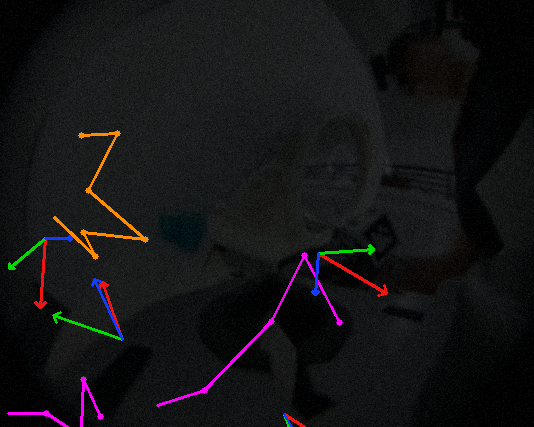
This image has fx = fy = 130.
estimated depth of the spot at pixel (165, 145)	22.9 centimeters.
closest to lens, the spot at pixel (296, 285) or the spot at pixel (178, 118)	The spot at pixel (296, 285).
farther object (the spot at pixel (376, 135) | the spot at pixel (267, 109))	The spot at pixel (376, 135).
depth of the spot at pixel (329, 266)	16.5 centimeters.
